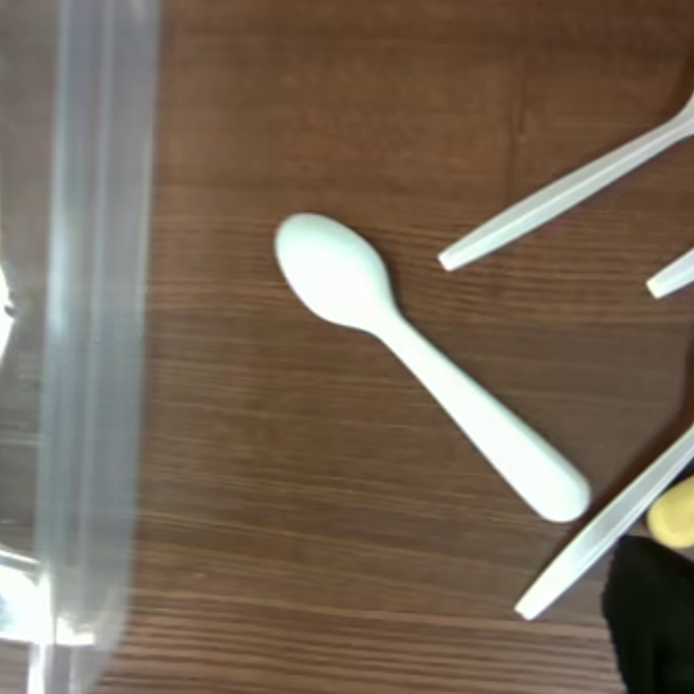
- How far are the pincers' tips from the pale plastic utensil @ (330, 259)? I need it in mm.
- The pale plastic utensil @ (330, 259) is 183mm away.
